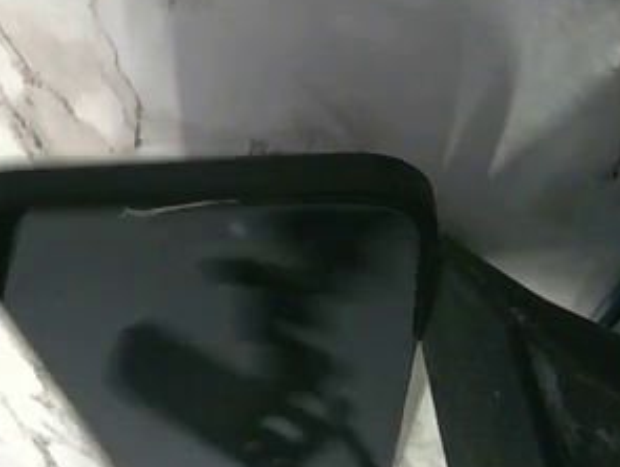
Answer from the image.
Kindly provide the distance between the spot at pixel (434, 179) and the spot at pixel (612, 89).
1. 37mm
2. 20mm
1. 37mm
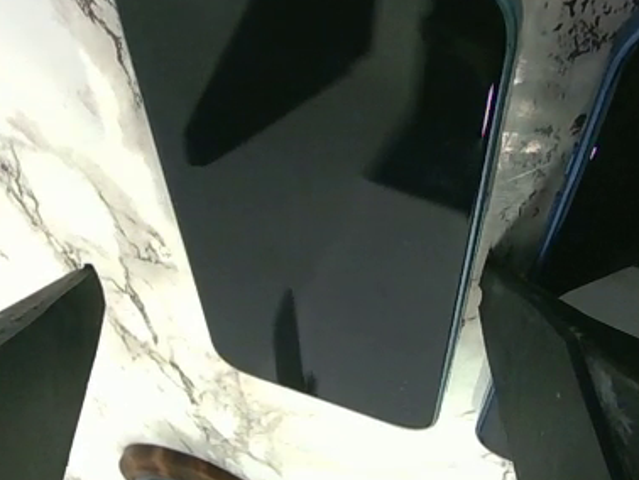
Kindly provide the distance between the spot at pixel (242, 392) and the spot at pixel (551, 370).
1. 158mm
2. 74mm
1. 158mm
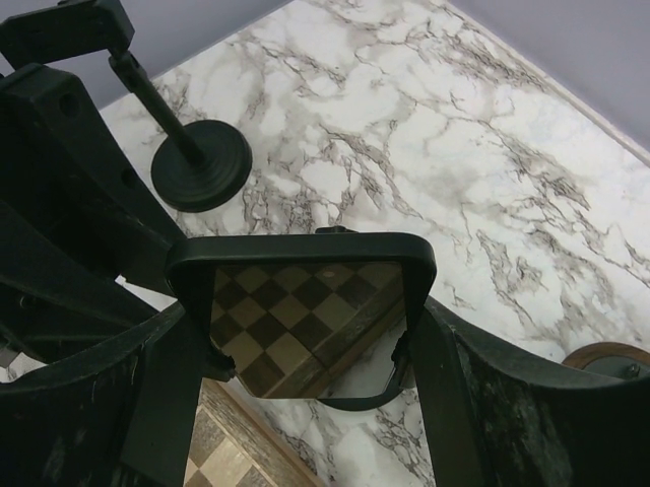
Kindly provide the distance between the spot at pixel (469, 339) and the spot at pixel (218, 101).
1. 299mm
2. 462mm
2. 462mm
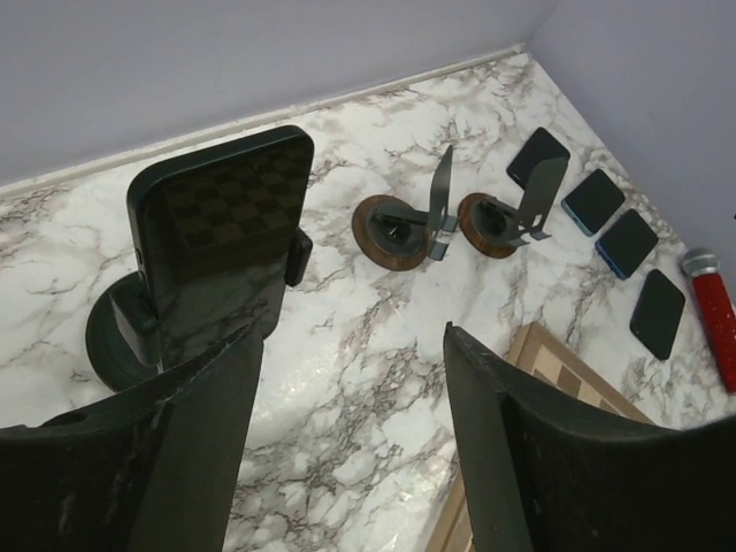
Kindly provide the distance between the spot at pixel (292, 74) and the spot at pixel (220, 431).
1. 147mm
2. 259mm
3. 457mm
3. 457mm
